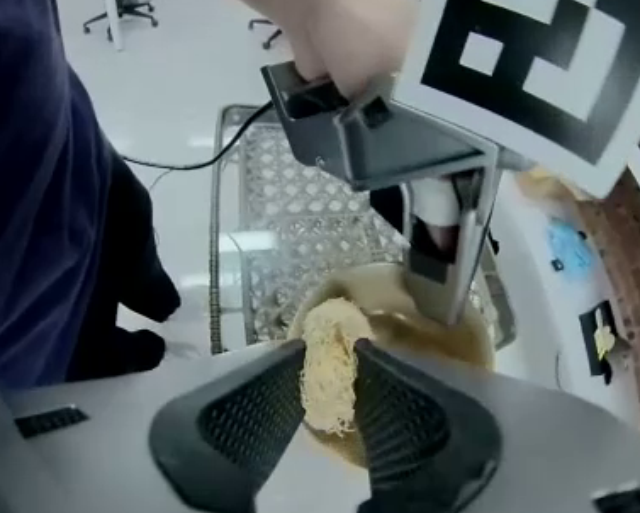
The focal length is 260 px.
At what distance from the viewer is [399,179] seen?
3.81 inches

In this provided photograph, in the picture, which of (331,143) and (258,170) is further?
(258,170)

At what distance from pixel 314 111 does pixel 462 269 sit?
0.11m

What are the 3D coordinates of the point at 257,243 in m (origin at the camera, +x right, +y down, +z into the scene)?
(-0.108, -0.020, 0.436)

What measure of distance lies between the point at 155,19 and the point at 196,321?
2219 millimetres

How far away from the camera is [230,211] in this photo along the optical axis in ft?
1.44

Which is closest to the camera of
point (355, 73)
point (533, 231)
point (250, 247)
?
point (355, 73)

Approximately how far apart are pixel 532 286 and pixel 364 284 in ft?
4.92

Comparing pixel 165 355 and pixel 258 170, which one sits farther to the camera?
pixel 165 355

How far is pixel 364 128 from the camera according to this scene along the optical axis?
92mm

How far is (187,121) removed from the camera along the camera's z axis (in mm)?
1139

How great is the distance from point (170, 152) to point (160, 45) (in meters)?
1.00

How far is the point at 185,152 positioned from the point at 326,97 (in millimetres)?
1256

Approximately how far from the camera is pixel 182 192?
1.04m

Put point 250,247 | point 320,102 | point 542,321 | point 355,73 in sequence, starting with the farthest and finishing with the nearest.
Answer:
1. point 542,321
2. point 250,247
3. point 320,102
4. point 355,73

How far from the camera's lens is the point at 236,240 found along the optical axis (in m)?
0.43

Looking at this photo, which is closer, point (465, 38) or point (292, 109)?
point (465, 38)

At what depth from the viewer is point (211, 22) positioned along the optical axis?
4.486ft

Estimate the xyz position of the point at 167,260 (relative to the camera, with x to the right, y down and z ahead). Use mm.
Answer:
(-608, 32, 953)

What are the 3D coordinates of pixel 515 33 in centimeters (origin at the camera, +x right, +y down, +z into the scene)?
(5.5, -6.0, 4.3)

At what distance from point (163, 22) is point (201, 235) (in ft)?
5.95

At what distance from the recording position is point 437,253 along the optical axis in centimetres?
12.3

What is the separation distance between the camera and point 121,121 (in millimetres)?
1059
